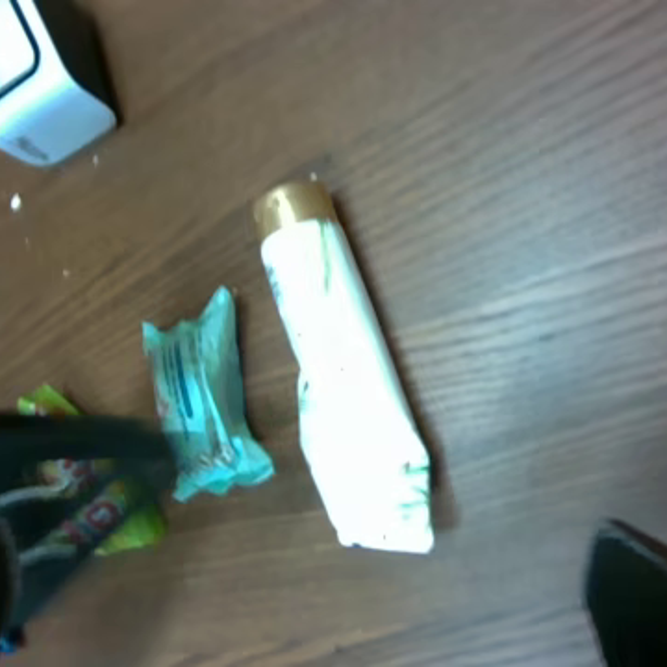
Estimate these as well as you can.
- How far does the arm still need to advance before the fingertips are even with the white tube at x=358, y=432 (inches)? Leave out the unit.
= 7.8
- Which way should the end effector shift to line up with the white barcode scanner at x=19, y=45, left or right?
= left
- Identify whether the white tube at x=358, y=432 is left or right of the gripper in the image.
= right
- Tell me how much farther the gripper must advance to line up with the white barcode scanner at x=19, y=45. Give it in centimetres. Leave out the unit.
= 37.2
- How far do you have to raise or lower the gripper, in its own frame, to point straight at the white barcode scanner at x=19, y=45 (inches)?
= up 3.1
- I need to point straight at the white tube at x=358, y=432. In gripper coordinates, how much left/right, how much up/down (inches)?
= right 1.3; down 4.4
